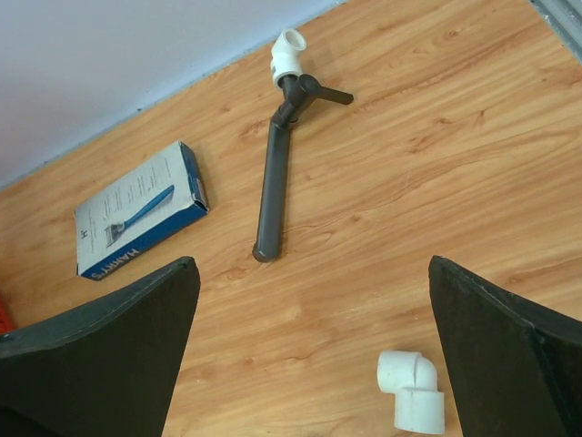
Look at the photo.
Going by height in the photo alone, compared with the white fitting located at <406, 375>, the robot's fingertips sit higher.
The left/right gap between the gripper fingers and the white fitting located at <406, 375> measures 8 cm to the right.
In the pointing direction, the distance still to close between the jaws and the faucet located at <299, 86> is 31 cm.
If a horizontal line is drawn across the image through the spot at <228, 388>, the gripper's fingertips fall above it.
